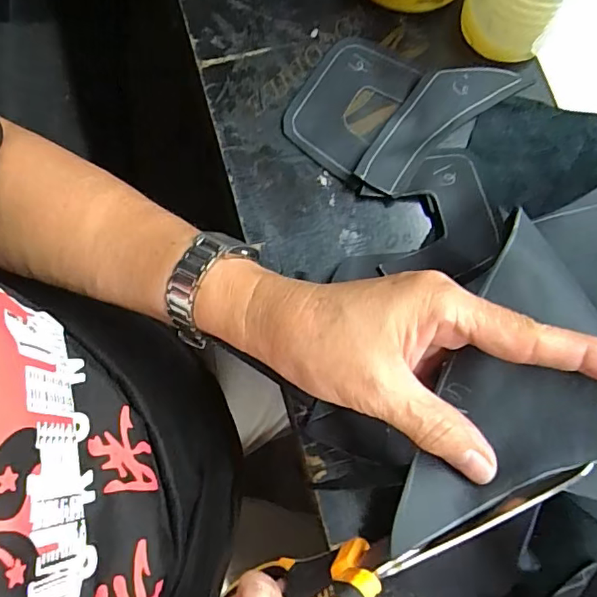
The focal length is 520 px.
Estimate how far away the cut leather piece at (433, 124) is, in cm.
33.7
